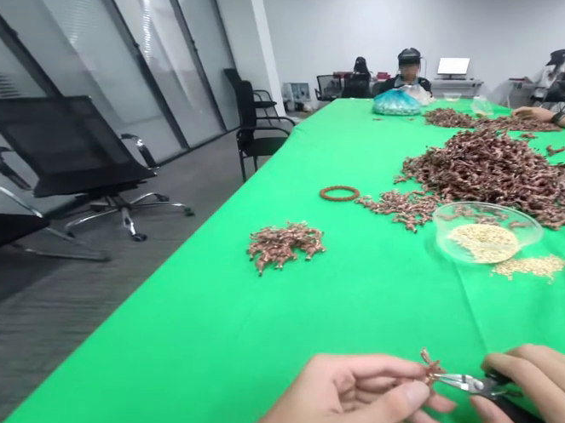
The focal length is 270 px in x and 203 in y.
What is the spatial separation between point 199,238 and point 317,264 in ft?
0.68

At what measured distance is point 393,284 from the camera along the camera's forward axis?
0.30 m

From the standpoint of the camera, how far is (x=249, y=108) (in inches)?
90.02

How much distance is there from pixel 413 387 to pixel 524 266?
28.4cm

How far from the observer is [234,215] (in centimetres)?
53.2

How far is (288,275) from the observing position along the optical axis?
13.83 inches

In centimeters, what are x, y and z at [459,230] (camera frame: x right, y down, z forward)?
(27.4, 3.6, 36.9)

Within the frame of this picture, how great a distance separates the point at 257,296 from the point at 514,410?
275 millimetres

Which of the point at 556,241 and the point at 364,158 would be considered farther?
the point at 364,158

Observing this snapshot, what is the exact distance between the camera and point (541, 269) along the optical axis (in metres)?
0.27

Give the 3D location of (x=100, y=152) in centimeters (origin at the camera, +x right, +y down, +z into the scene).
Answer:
(-105.5, -44.5, 213.2)

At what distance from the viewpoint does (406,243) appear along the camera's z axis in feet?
1.22

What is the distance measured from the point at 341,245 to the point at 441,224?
18.4 cm

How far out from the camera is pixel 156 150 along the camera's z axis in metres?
3.53

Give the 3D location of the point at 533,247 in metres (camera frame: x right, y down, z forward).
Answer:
(0.368, 0.066, 0.315)

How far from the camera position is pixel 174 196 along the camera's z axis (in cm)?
338.1

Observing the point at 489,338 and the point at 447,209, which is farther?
the point at 447,209

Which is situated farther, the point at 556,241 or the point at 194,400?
the point at 556,241

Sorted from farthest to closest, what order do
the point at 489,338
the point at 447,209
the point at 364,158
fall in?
the point at 364,158, the point at 447,209, the point at 489,338

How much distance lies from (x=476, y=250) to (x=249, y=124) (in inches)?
88.30

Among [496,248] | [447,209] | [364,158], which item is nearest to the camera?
[496,248]

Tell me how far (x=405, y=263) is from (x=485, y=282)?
0.347ft

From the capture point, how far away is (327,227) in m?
0.45
